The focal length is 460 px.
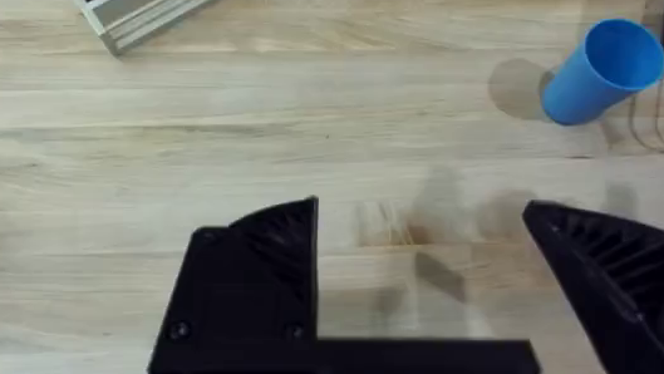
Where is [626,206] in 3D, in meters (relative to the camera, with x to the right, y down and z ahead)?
(0.314, 0.021, 0.495)

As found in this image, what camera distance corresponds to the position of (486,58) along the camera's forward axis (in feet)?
1.776

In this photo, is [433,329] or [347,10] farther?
[347,10]

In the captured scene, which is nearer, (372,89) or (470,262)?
(470,262)

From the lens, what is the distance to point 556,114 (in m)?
0.510

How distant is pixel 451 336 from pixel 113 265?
0.340 m

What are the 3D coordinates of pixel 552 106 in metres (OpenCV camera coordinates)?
(0.243, -0.089, 0.508)

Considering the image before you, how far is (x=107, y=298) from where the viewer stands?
0.443m

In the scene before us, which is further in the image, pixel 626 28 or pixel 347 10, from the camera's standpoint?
pixel 347 10

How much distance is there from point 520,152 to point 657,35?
244mm

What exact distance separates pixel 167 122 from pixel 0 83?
200 millimetres

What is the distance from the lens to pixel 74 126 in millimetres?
495

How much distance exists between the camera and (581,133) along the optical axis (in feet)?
1.698

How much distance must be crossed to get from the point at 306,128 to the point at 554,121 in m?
0.279

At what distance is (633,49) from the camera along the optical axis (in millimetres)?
456

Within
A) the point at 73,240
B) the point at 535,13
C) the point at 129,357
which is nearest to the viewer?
the point at 129,357

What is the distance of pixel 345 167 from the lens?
493 mm

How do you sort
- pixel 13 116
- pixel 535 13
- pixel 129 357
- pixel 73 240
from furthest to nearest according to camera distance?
pixel 535 13 > pixel 13 116 > pixel 73 240 > pixel 129 357

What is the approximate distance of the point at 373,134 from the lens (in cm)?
50.6

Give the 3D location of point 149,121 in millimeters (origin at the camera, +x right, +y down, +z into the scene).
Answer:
(-202, -73, 500)

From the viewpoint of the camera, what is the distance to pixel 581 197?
0.495 m

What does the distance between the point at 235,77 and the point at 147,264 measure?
226mm

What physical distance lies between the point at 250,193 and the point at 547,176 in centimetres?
32.1
